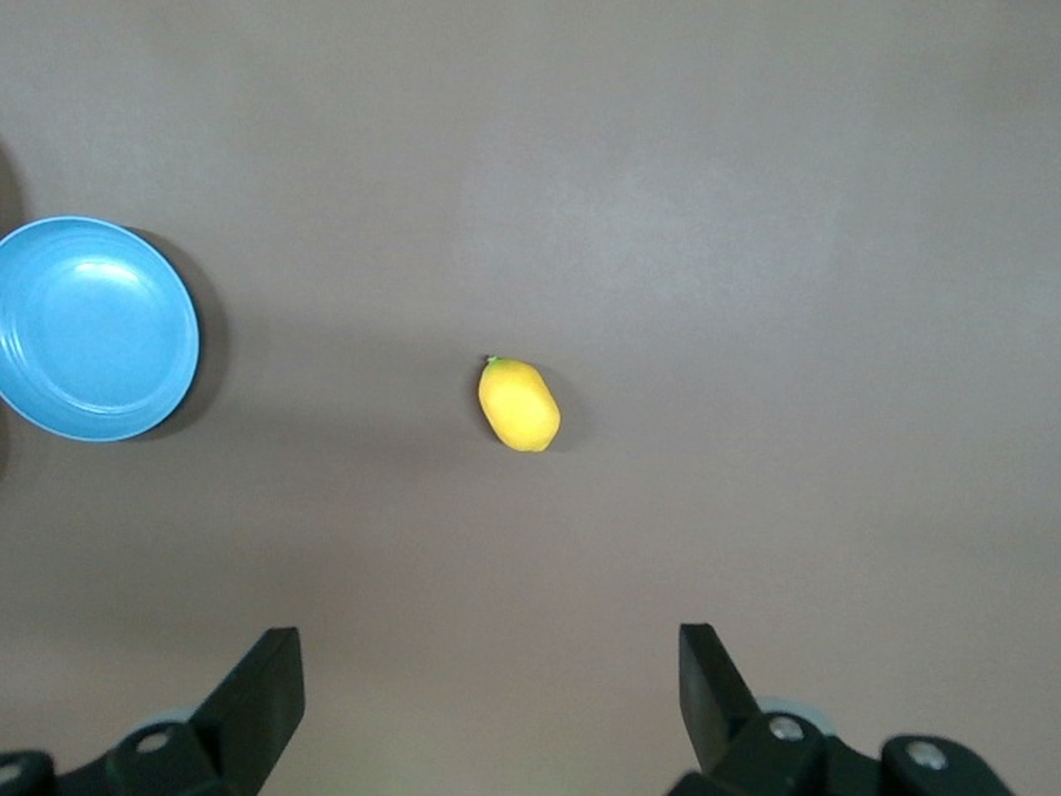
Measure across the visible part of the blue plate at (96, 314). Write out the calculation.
Physical size ≈ 19.3 cm
Opposite edges: (99, 221), (99, 440)
Size in the image = 440 - 221 = 219 px
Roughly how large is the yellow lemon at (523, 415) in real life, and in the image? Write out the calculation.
Physical size ≈ 9.1 cm
Opposite edges: (494, 356), (541, 450)
Size in the image = sqrt((541 - 494)^2 + (450 - 356)^2) = 105 px
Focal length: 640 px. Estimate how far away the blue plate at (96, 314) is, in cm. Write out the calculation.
Depth = focal length * physical size / size in the image = 640 * 19.3 / 219 = 56.4 cm
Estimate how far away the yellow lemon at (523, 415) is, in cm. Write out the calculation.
Depth = focal length * physical size / size in the image = 640 * 9.1 / 105 = 55.5 cm
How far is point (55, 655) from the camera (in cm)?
63.7
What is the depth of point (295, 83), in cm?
54.2
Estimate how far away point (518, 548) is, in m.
0.618
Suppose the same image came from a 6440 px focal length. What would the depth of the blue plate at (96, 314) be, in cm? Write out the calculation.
Depth = focal length * physical size / size in the image = 6440 * 19.3 / 219 = 567.5 cm
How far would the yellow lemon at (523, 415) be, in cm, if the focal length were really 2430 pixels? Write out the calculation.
Depth = focal length * physical size / size in the image = 2430 * 9.1 / 105 = 210.6 cm
